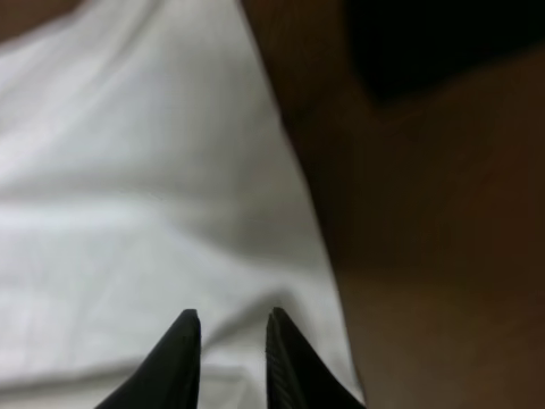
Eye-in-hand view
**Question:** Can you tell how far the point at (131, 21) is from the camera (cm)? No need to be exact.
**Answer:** About 17 centimetres

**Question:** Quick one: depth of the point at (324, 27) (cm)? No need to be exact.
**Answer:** About 16 centimetres

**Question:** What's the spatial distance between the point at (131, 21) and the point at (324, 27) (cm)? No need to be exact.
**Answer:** About 9 centimetres

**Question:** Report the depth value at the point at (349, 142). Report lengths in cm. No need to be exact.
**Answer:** About 16 centimetres

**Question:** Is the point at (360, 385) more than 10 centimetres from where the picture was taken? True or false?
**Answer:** True

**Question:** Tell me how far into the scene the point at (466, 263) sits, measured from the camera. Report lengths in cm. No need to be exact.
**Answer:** About 15 centimetres

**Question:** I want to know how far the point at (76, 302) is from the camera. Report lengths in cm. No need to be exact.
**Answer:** About 17 centimetres

